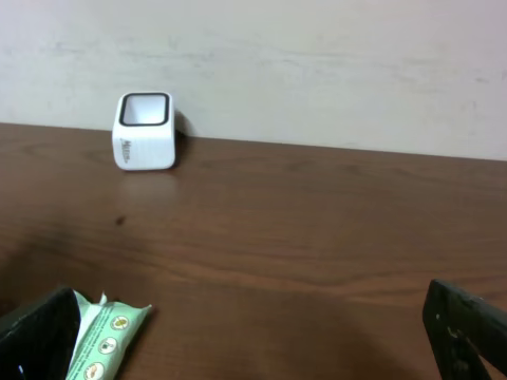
Operator: Looking from the bottom of the picture upward, is the white barcode scanner seen earlier than the green packet located at (111, 322)?
Robot: No.
Operator: After turning this image 90 degrees to the right, is the white barcode scanner in the top or bottom half?
Robot: Top.
Operator: Switching sharp focus from the green packet located at (111, 322) to the white barcode scanner, should the focus distance move nearer or farther?
Robot: Farther.
Operator: Towing the white barcode scanner and the green packet located at (111, 322) away from the lens together, is the green packet located at (111, 322) the trailing one?
Robot: Yes.
